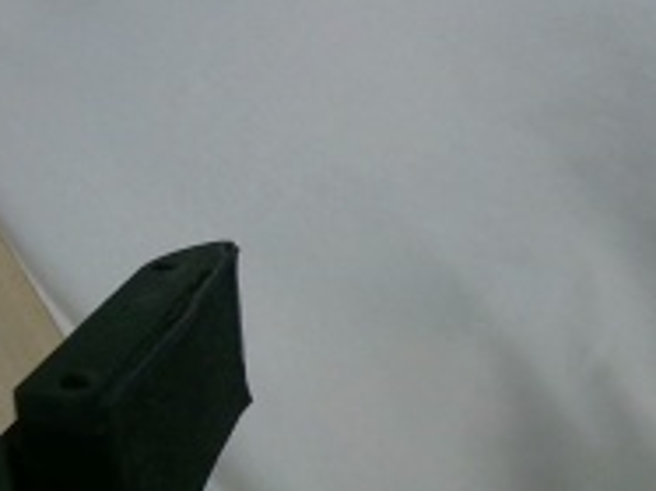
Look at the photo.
Tell me the distance from the camera to the point at 278,320.
(A) 62.0 centimeters
(B) 32.1 centimeters
(C) 16.6 centimeters
(D) 119.7 centimeters
Answer:
(C) 16.6 centimeters
Could you estimate how far the point at 149,247 is from the camera?
(A) 18.1 centimeters
(B) 12.1 centimeters
(C) 27.1 centimeters
(D) 8.1 centimeters
Answer:
(A) 18.1 centimeters
Is the point at 394,426 nearer the camera than the point at 566,33, or is it the reverse?
(A) the point at 394,426
(B) the point at 566,33
Answer:
(A) the point at 394,426
